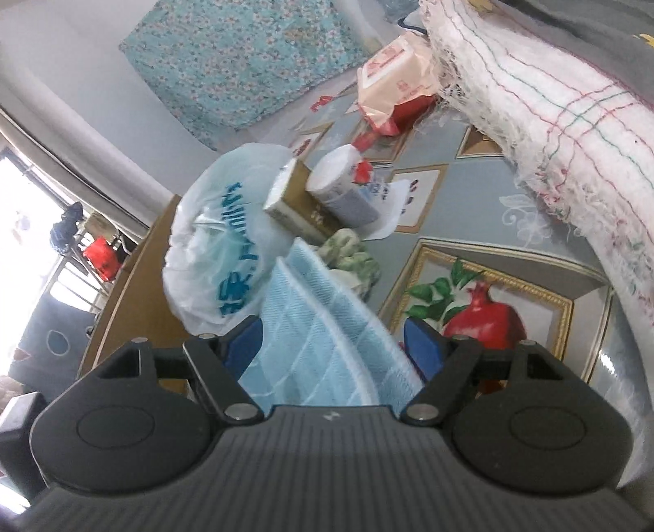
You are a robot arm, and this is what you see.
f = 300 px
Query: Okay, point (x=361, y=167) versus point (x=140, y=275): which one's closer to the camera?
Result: Point (x=361, y=167)
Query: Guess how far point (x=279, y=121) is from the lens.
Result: About 1825 mm
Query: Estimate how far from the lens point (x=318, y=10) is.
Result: About 1280 mm
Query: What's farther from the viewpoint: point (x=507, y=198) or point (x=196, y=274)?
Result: Point (x=196, y=274)
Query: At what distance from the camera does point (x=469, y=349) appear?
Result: About 83 mm
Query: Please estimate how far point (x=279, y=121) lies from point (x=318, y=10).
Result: About 775 mm
